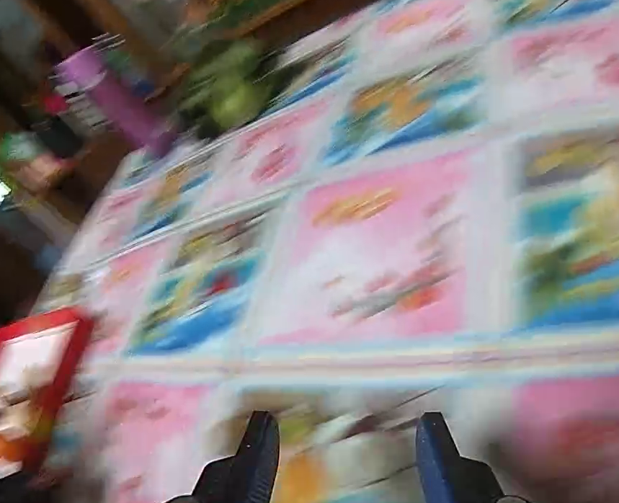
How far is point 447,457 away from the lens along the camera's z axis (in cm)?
9.2

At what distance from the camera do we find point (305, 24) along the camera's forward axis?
1218 millimetres

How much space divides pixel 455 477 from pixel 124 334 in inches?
12.90

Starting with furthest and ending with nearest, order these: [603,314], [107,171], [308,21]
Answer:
1. [107,171]
2. [308,21]
3. [603,314]

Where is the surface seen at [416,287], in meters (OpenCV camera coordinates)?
(0.051, 0.016, 0.205)

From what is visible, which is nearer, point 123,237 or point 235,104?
point 235,104

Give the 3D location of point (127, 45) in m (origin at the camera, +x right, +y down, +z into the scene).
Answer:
(-0.661, -0.761, 1.393)

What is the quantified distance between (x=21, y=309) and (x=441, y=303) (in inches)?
168.14

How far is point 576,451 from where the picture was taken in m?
0.116

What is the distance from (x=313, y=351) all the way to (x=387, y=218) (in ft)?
0.284

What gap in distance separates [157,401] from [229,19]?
1.366m

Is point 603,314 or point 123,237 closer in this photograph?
point 603,314

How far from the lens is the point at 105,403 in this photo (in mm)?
301

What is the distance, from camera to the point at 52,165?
1.790m

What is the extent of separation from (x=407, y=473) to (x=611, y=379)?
0.273 feet

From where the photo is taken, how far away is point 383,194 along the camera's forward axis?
0.871 ft

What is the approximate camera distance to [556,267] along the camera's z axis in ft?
0.547

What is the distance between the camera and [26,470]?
213 mm

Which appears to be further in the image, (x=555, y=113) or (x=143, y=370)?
(x=143, y=370)

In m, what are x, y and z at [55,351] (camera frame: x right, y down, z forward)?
(-0.278, 0.098, 0.415)

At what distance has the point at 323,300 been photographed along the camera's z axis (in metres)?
0.235

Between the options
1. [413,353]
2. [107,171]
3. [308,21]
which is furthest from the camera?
[107,171]

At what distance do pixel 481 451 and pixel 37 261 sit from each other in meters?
4.107
